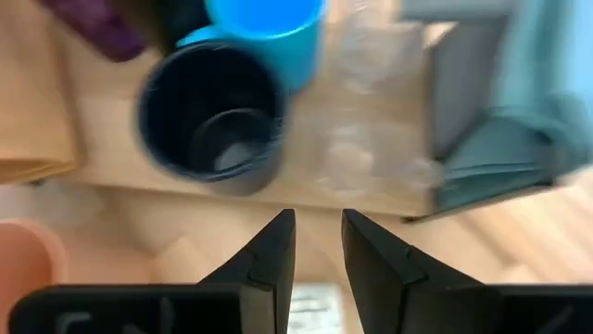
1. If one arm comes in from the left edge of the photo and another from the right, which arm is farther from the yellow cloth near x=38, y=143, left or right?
right
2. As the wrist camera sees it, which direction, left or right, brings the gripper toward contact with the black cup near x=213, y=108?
left
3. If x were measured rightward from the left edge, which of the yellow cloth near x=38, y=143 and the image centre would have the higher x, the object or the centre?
the centre
